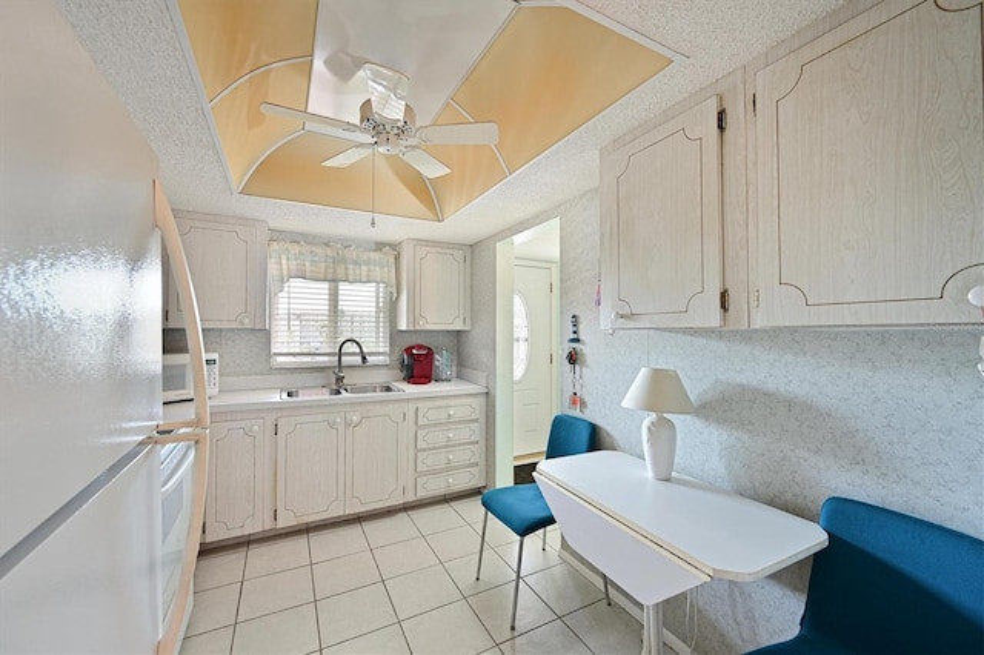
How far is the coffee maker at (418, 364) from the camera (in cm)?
362.3
